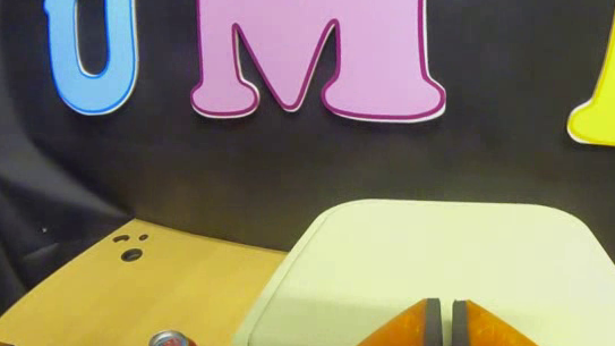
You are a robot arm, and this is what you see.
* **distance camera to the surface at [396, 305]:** 17.7 centimeters.
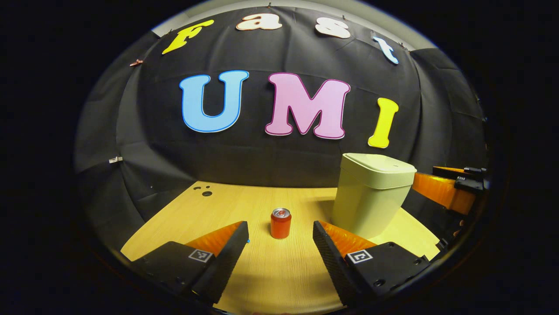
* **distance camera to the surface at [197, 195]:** 59.4 centimeters.
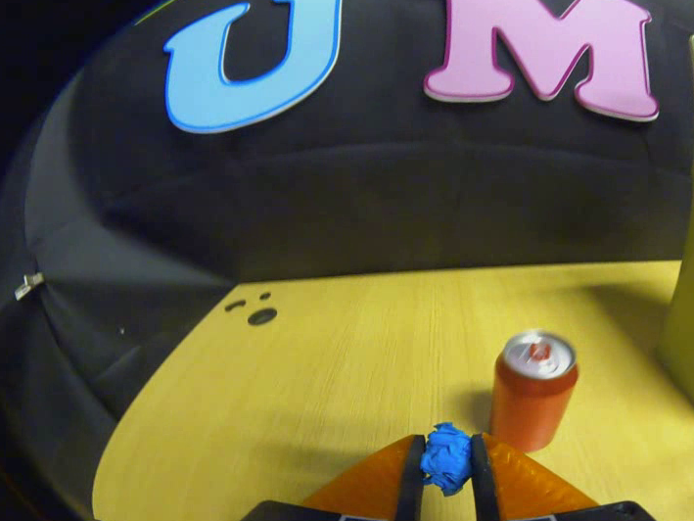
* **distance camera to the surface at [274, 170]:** 46.3 centimeters.
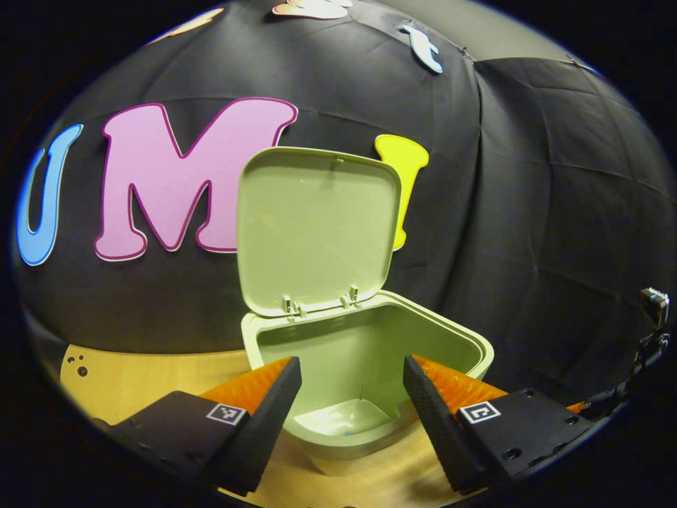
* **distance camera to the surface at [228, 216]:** 33.9 centimeters.
